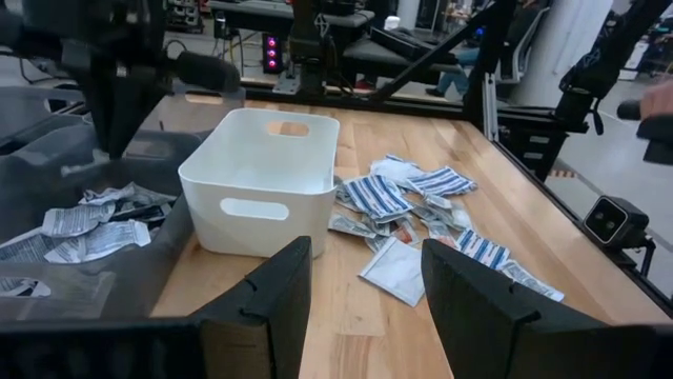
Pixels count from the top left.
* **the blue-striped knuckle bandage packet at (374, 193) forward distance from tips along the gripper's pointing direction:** 0.303 m
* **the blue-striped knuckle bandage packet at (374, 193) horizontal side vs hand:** right
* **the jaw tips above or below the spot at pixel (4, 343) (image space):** above
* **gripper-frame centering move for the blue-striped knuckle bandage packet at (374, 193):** right: 0.033 m, then down: 0.091 m
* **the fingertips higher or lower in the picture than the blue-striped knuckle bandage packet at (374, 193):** lower
